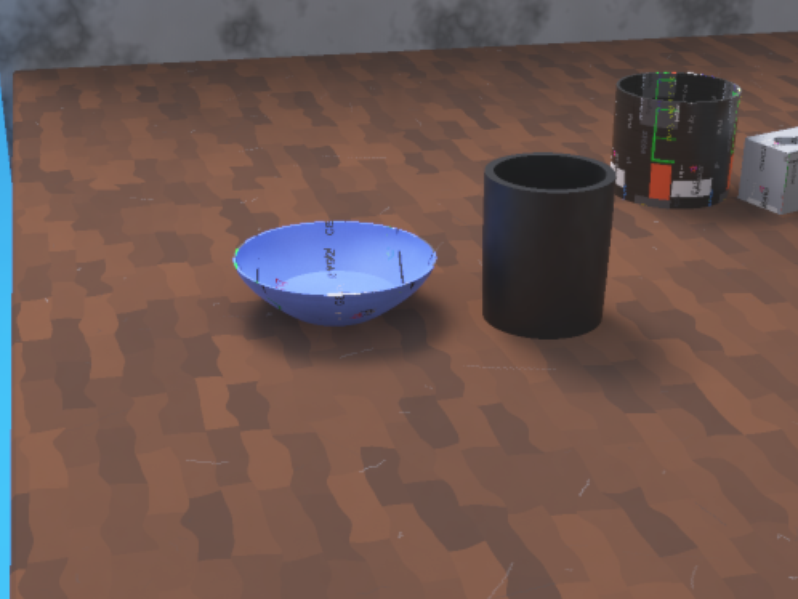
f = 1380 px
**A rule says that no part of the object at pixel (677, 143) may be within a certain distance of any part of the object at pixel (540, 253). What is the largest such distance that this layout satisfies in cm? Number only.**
13.6

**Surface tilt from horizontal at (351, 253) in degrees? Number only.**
44

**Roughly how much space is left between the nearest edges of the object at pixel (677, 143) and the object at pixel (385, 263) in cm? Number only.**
17.0

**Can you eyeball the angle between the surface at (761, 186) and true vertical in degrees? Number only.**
0

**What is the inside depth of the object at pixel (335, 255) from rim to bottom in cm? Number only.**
1.9

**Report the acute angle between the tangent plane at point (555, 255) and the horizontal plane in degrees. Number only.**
89

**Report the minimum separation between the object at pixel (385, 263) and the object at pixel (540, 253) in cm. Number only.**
2.0

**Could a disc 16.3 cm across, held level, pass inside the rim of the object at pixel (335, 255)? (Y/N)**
N.

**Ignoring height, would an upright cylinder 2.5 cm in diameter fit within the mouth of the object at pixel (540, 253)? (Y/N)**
Y.

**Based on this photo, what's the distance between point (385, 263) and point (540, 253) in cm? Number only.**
9.4

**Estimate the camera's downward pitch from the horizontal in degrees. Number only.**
23

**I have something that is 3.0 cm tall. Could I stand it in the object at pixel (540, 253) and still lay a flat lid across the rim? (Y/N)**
Y.

